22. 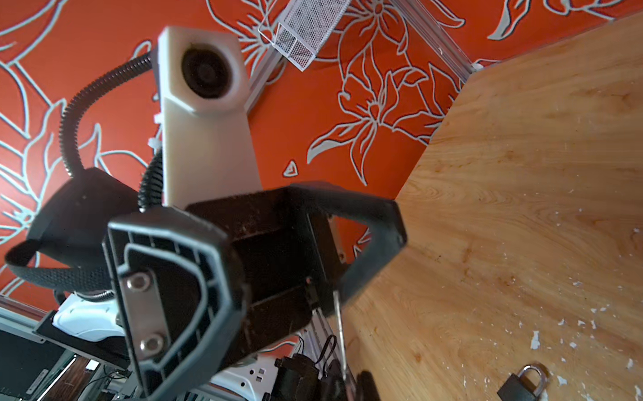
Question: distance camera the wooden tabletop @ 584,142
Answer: 15.1 in

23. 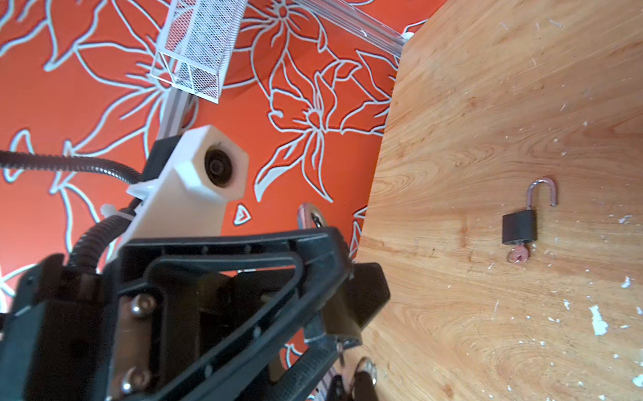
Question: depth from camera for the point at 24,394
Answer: 3.3 in

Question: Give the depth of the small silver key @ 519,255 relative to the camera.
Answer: 10.8 in

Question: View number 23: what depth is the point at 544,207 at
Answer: 10.6 in

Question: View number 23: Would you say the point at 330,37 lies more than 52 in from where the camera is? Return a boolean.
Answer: false

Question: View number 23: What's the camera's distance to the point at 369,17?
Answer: 28.7 in

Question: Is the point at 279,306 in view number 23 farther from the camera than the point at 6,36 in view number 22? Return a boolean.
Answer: false

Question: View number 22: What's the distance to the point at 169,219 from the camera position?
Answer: 4.1 in

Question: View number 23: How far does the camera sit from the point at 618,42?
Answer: 9.6 in

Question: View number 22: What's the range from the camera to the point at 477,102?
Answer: 26.7 in

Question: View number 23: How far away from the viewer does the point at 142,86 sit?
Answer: 24.6 in

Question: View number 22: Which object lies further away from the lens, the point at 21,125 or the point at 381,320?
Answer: the point at 21,125

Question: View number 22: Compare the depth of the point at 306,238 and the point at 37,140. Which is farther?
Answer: the point at 37,140

